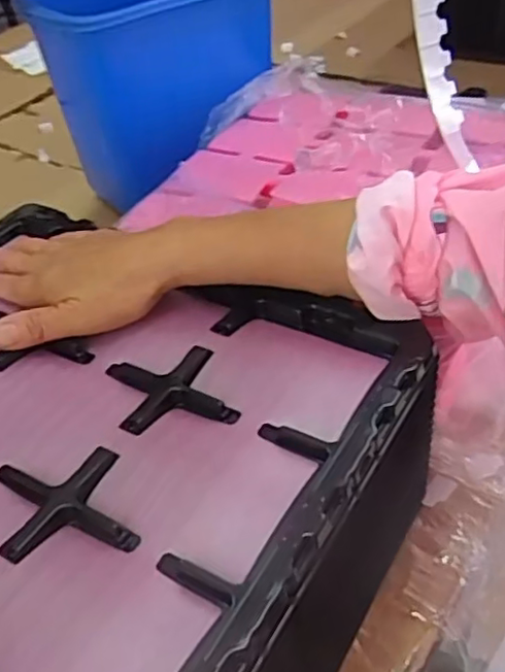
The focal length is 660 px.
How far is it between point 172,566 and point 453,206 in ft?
0.75

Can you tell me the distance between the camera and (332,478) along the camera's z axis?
0.31 metres

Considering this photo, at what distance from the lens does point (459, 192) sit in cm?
35.3

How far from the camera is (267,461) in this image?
12.68 inches

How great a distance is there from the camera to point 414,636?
0.39 meters

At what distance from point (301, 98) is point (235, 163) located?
0.13 meters

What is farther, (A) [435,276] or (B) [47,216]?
(B) [47,216]

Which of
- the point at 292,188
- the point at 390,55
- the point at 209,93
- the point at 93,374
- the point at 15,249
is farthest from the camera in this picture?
the point at 390,55

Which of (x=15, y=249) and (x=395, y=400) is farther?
(x=15, y=249)

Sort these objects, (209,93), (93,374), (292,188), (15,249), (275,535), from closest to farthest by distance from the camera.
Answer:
(275,535)
(93,374)
(15,249)
(292,188)
(209,93)

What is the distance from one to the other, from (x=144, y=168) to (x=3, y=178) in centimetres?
21.8

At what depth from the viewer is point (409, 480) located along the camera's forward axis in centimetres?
44.6

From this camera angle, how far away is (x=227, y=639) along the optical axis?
0.26 meters

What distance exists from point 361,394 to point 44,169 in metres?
0.69

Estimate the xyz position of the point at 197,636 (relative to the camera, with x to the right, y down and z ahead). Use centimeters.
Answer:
(-2.1, 12.0, 26.3)

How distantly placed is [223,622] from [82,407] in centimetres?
14.7

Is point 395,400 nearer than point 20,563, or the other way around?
point 20,563

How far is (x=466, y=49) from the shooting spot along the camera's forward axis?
953mm

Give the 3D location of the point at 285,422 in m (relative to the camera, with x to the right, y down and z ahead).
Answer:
(0.018, 0.044, 0.338)

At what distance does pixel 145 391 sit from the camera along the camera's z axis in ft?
1.20

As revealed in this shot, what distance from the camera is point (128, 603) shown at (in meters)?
0.28

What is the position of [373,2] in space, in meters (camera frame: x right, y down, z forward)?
(0.243, -0.662, 1.300)

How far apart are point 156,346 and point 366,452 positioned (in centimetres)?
14.1
